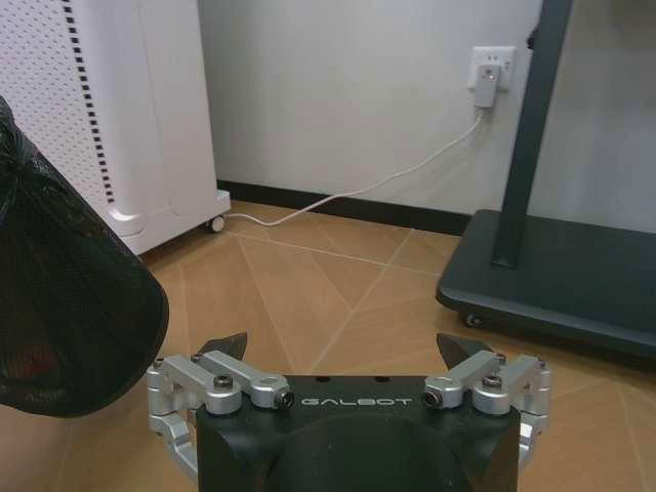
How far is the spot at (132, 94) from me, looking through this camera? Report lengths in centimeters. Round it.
71 cm from the camera.
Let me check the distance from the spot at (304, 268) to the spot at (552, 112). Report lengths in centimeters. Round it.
That's roughly 62 cm.
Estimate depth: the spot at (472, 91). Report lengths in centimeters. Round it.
It's 88 cm away.
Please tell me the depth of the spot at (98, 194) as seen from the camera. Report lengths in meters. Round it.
0.74 m from the camera.
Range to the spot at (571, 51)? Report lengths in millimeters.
Roughly 784 mm from the viewpoint.
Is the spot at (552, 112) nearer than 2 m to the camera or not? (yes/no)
Yes
